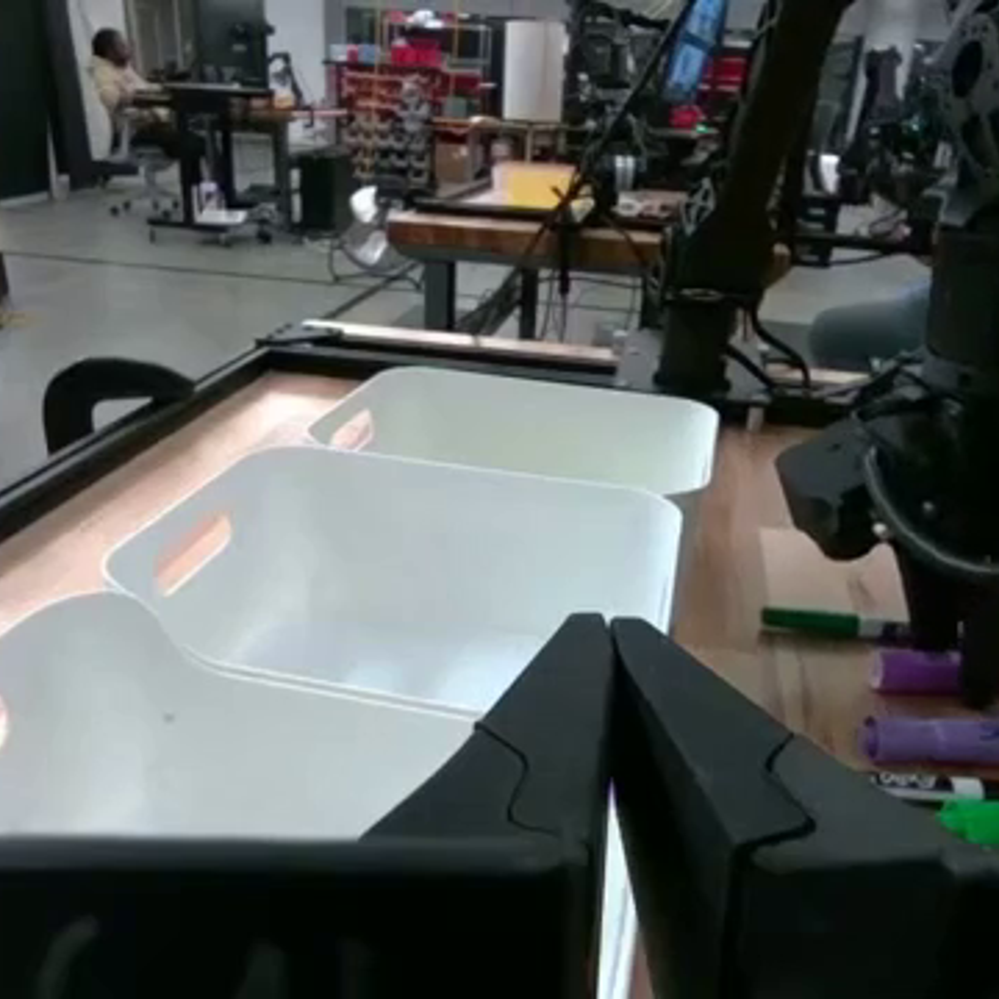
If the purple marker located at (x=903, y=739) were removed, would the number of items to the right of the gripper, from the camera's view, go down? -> Yes.
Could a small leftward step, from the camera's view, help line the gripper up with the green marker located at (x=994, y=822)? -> No.
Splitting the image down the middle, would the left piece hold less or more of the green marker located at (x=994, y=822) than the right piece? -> Less.
